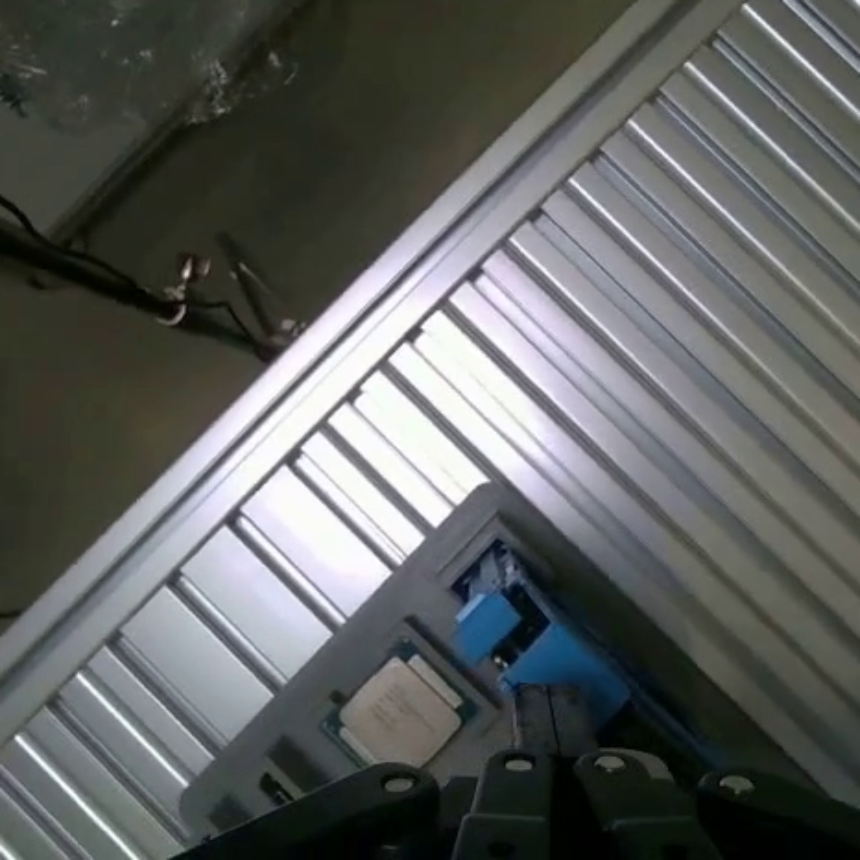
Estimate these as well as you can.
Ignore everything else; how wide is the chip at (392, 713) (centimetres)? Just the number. 4.8
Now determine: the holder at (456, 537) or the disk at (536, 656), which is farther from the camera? holder
